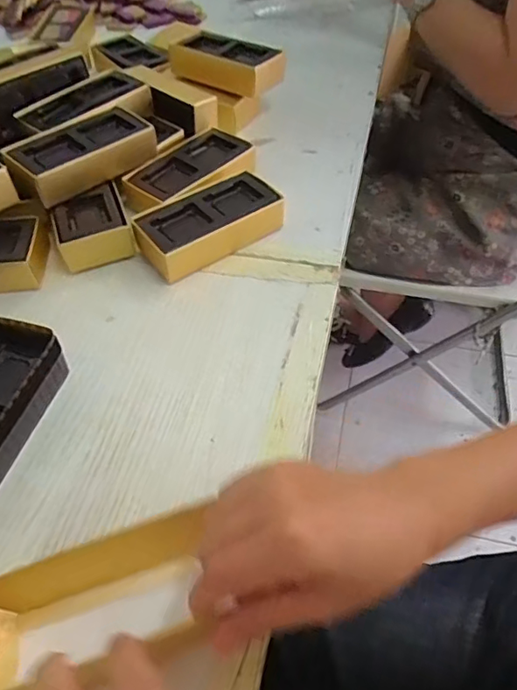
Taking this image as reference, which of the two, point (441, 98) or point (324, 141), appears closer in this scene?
point (324, 141)

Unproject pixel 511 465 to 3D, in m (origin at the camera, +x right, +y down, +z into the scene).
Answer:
(0.132, 0.063, 0.282)

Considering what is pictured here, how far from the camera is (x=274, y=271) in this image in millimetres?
432

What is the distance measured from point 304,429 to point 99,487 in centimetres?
13.1

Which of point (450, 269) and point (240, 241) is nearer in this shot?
point (240, 241)

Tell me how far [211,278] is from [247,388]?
0.11 meters

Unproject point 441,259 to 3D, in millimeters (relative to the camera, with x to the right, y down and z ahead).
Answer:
(271, -127, 794)

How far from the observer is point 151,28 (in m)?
0.74

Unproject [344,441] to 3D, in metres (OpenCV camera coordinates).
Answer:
(0.187, 0.211, 1.174)

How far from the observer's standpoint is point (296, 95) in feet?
1.87

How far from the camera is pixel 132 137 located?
0.45 metres

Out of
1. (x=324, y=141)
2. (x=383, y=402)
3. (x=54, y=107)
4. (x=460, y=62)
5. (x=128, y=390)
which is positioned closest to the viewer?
(x=128, y=390)

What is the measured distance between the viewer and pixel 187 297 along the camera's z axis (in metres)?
0.42

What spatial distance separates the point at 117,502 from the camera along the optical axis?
32.1cm

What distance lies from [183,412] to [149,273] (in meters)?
0.14

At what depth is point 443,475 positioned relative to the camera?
26.6cm

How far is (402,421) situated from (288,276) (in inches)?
32.35

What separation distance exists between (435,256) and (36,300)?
1.906 ft

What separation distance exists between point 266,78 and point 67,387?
363 mm

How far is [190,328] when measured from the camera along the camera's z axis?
1.293 ft

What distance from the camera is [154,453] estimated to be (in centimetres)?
33.9

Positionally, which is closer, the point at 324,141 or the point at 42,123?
the point at 42,123

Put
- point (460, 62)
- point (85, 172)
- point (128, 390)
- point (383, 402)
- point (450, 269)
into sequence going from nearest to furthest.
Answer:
point (128, 390), point (85, 172), point (460, 62), point (450, 269), point (383, 402)
